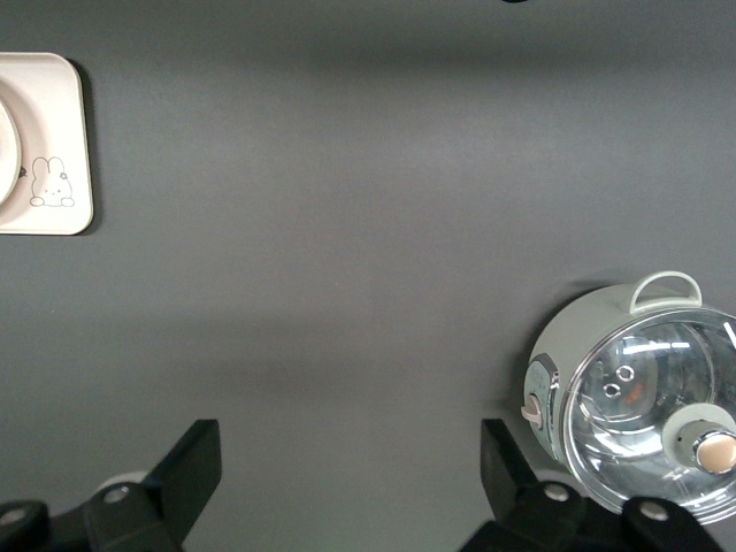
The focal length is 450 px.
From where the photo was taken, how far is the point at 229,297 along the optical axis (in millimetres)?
590

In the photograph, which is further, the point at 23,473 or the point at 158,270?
the point at 23,473

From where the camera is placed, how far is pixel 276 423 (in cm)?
61.8

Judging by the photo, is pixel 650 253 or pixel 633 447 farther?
pixel 650 253

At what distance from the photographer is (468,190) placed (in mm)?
552

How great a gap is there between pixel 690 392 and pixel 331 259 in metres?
0.465

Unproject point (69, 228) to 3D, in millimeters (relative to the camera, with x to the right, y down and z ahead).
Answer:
(-395, -65, 578)

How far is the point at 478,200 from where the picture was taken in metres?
0.554

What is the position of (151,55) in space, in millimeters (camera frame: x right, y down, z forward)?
(-269, -272, 541)

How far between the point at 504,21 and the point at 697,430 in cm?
47.9

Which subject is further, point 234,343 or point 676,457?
point 234,343

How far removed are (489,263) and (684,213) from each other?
0.247 metres

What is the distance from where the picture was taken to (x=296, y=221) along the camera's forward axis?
1.864ft

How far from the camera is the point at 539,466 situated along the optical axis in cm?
61.3

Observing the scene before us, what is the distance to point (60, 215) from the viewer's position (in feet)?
1.889

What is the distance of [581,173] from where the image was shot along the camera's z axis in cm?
54.3

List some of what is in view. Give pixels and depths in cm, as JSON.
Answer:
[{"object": "tray", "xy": [47, 138], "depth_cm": 56.0}]

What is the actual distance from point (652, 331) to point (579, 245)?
132mm
